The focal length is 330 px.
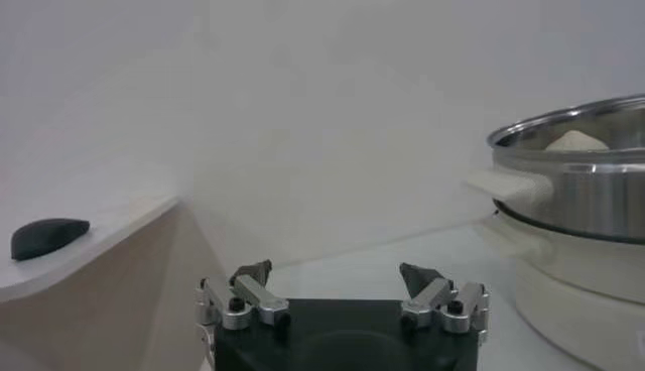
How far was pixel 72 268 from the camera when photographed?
1.264 ft

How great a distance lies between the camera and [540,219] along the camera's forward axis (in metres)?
0.311

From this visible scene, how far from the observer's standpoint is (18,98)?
0.616 metres

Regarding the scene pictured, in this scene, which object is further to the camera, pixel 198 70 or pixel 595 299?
pixel 198 70

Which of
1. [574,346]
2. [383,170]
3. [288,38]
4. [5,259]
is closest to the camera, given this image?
[574,346]

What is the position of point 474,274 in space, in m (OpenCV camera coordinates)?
(0.232, 0.135, 0.510)

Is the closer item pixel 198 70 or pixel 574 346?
pixel 574 346

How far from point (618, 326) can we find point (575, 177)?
136 mm

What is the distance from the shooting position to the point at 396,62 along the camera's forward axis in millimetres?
601

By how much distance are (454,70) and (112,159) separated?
0.674 meters

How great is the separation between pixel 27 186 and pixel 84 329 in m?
0.338

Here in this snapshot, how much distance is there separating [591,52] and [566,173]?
1.625 ft

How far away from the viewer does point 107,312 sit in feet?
2.403

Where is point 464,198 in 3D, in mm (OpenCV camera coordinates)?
(281, 22, 664)

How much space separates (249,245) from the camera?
0.692m

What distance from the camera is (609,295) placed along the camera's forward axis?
28.3 centimetres

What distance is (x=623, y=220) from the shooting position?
0.253m

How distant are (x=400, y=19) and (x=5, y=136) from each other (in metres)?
0.777

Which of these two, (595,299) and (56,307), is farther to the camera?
(56,307)

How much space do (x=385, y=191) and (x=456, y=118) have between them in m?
0.191

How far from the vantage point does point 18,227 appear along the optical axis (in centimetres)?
67.8

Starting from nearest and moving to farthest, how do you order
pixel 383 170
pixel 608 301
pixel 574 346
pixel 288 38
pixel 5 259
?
1. pixel 608 301
2. pixel 574 346
3. pixel 5 259
4. pixel 288 38
5. pixel 383 170

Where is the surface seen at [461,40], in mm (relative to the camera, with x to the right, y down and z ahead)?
(247, -263, 594)
